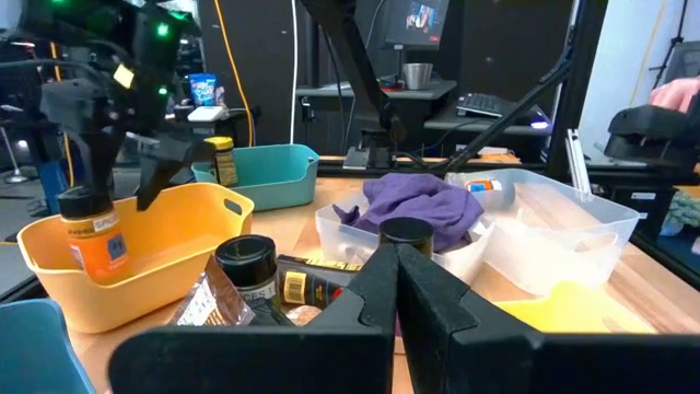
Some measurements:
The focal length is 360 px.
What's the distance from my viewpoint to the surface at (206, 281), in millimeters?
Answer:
Close to 254 mm.
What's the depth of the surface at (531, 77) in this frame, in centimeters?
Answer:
I'd estimate 260.9 cm.
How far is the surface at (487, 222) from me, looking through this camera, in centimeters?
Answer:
The surface at (487, 222) sits about 41.1 cm away.
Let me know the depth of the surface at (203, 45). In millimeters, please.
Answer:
That's 2582 mm.
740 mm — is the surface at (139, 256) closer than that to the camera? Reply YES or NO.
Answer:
YES
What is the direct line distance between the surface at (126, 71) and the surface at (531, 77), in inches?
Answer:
The distance is about 112.3 in.
